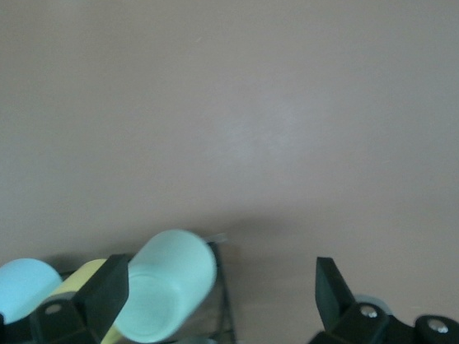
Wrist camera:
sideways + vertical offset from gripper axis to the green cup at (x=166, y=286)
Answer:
46 millimetres left, then 49 millimetres down
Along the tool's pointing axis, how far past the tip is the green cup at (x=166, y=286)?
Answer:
around 62 millimetres
